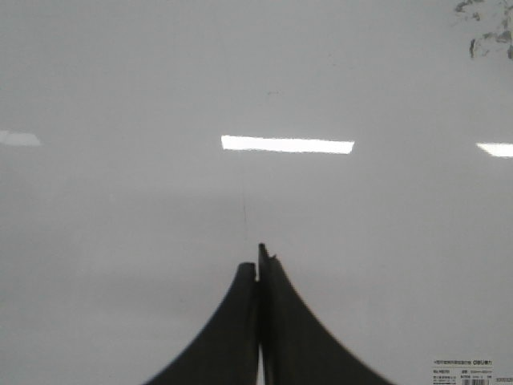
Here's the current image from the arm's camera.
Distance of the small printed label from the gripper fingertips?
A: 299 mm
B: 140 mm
A
